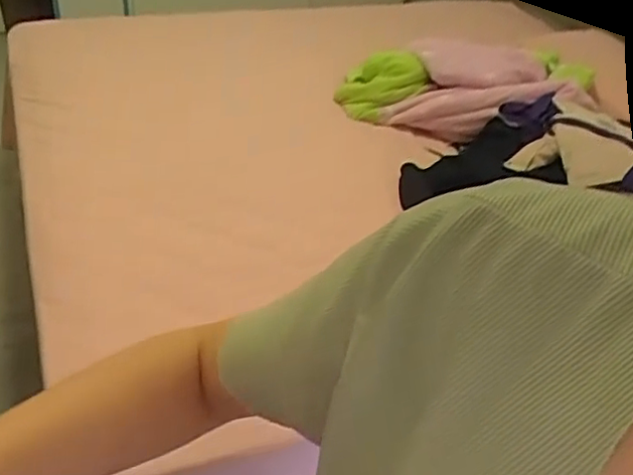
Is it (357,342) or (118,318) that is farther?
(118,318)

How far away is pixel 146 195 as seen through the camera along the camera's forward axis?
4.672 feet

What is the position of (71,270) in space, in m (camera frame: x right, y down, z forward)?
(-0.499, 0.067, 1.315)

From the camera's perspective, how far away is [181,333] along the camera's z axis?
0.413 m

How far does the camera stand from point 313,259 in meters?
1.615

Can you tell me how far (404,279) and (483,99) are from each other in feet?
5.008

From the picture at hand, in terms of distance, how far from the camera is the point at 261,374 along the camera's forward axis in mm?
365

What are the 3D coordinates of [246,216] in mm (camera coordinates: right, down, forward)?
(-155, -45, 1419)

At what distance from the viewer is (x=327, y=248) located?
1641mm

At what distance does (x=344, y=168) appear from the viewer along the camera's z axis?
1.607m

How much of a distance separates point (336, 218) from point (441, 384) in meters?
1.390

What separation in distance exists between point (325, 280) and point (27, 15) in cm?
196.8

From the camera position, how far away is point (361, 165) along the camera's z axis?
161.6 cm

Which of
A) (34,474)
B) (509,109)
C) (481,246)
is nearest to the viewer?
(481,246)

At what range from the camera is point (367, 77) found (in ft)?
5.613

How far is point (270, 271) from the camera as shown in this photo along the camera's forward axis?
4.848ft

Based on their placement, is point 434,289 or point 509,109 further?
point 509,109

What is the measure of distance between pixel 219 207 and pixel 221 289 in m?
0.191

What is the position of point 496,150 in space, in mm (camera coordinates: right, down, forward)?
(396, -191, 1420)

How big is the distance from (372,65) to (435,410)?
1.530m

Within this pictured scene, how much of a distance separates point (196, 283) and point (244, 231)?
0.152m

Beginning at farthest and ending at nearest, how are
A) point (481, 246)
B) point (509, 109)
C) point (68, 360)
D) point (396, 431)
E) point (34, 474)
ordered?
point (509, 109), point (68, 360), point (34, 474), point (396, 431), point (481, 246)

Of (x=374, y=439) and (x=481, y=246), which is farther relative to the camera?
(x=374, y=439)
